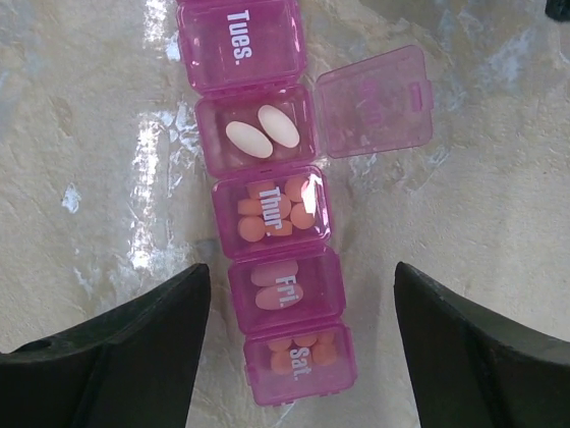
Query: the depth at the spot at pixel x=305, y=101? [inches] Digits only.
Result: 5.5
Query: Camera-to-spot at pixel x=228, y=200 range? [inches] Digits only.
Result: 5.6
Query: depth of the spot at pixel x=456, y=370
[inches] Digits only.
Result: 3.5
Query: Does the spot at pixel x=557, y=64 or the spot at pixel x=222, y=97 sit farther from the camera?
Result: spot at pixel x=557, y=64
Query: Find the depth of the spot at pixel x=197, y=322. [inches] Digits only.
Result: 5.2
